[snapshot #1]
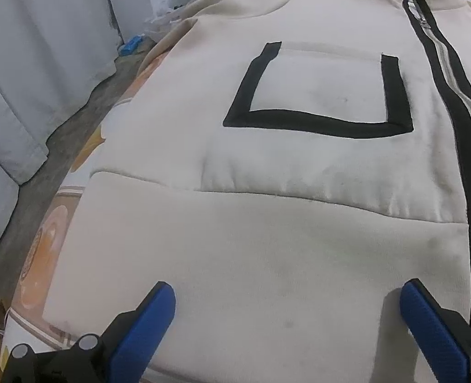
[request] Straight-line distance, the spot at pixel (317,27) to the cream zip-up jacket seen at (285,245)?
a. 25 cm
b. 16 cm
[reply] a
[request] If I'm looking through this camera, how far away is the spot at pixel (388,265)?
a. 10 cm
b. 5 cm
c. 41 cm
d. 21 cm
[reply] a
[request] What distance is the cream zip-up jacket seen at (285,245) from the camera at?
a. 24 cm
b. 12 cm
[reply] b
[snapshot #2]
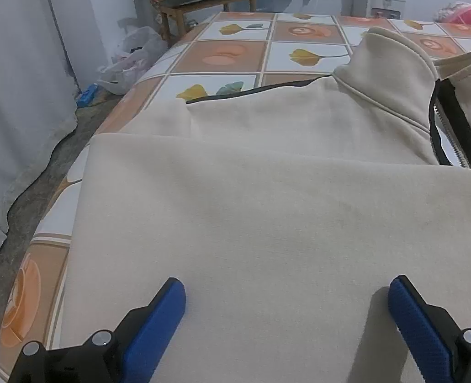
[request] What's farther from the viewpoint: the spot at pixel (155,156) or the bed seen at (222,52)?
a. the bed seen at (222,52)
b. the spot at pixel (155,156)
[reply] a
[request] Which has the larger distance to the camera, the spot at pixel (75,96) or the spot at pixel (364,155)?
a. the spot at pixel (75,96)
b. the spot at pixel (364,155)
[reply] a
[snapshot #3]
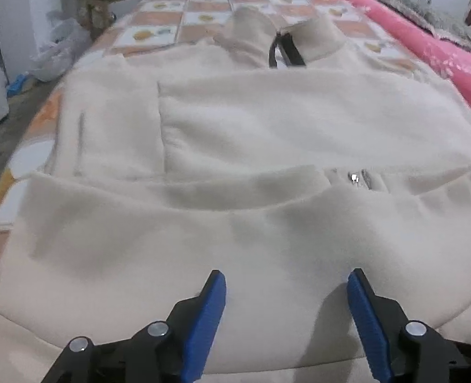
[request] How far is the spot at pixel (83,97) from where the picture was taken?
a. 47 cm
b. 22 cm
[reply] b
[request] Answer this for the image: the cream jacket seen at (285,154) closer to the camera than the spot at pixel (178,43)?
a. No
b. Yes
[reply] b
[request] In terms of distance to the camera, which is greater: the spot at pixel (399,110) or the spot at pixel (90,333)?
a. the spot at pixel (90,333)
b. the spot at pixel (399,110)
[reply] b
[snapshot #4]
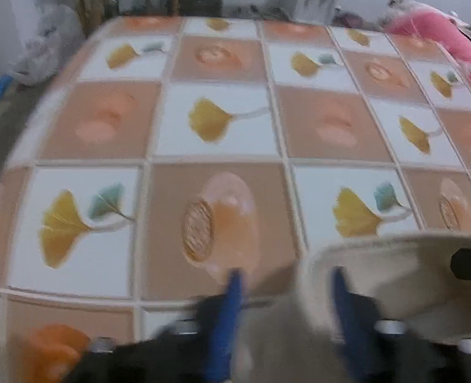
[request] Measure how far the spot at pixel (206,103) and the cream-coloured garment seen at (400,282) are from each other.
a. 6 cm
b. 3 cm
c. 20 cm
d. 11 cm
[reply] c
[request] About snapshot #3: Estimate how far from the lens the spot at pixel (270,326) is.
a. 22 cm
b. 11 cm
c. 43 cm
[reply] b
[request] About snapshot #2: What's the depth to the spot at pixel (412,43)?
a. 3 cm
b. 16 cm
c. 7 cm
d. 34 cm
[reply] b
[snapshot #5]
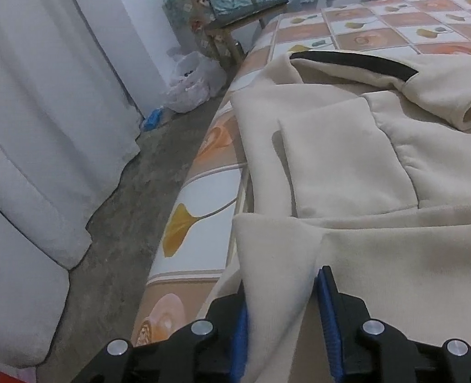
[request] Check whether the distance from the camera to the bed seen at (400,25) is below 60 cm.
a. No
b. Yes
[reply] b
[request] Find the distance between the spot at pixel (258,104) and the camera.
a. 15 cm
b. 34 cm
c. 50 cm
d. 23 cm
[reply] d
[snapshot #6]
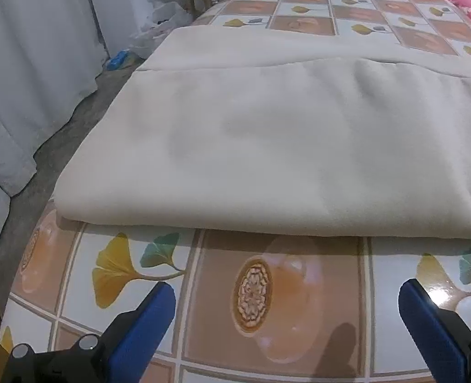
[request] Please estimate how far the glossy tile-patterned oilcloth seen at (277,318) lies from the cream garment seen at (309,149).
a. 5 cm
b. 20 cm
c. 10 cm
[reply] c
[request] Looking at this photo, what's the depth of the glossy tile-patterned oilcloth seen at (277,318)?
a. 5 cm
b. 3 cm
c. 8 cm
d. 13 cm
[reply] d
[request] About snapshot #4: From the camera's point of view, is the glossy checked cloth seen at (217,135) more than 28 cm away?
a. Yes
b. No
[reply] b
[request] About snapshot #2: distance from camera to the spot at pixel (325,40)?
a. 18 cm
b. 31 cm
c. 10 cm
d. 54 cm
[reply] b
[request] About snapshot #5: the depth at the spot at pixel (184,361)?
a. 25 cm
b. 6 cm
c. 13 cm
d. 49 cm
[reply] b
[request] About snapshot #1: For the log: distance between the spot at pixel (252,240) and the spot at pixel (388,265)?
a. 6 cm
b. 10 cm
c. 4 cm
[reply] a
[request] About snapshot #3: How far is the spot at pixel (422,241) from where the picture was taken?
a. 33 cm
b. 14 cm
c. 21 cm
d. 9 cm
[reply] b
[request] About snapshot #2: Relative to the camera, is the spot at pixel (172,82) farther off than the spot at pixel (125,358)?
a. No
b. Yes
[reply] b
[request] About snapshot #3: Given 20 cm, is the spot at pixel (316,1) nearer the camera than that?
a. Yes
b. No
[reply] b
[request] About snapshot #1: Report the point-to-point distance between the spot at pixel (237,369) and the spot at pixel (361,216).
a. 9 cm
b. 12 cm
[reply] a
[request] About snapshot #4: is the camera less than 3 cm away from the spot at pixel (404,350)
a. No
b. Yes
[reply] a
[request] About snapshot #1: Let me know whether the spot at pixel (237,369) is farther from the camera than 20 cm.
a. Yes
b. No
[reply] b
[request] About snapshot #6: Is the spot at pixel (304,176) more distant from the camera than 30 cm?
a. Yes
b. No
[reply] b
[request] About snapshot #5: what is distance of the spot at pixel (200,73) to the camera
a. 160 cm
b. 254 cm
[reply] a
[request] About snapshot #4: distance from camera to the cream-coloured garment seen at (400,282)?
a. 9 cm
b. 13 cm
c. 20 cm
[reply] b
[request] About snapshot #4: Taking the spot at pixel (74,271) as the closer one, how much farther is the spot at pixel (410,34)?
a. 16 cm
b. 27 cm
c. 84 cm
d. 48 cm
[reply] b
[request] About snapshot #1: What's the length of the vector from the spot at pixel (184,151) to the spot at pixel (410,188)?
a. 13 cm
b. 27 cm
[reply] a
